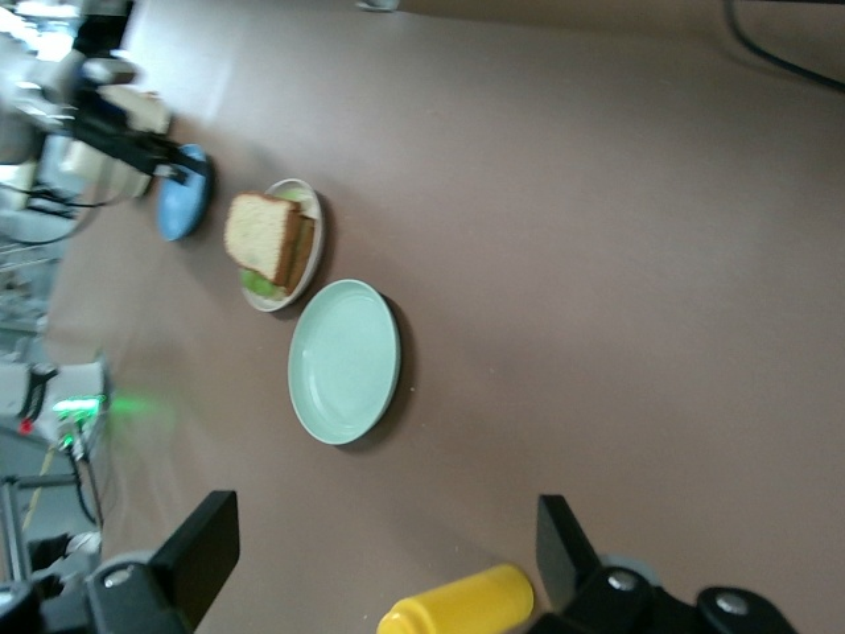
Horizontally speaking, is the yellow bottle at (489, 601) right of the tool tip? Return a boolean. true
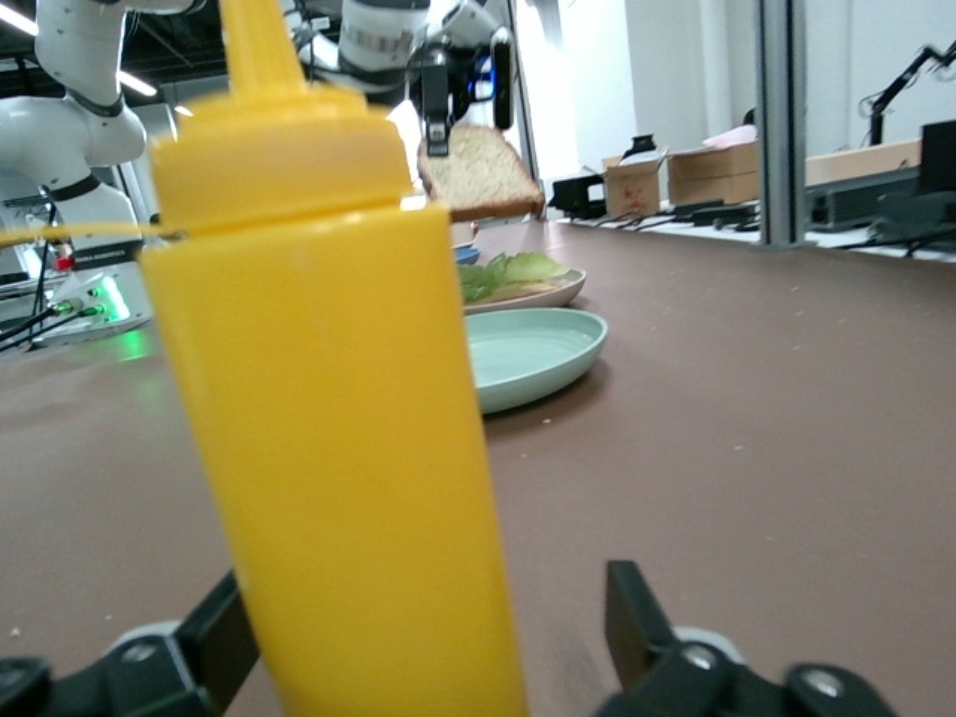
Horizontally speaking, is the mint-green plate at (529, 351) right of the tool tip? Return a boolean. true
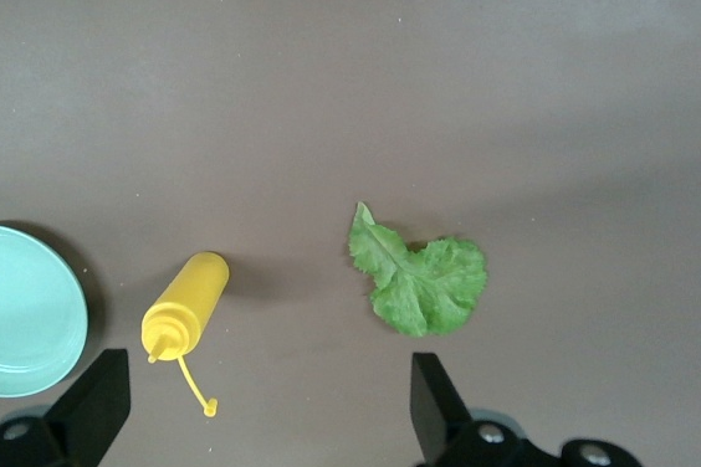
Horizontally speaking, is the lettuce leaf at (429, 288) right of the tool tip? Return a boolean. true
